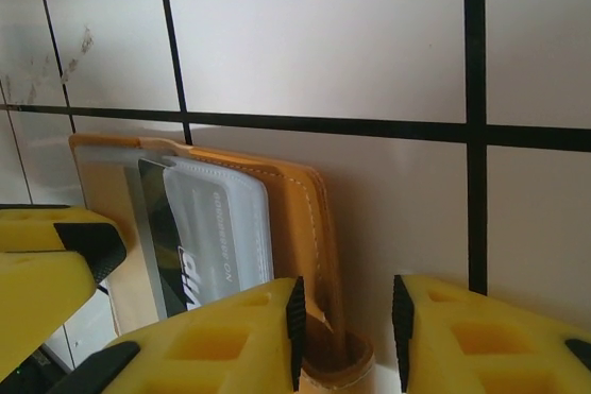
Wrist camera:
[request] Distance and direction, both horizontal and vertical, from the gripper's aim to the card holder at pixel (338, 357)?
[reply] To face the card holder at pixel (338, 357) head-on, the hand should translate 0.2 cm to the left and 2.3 cm down.
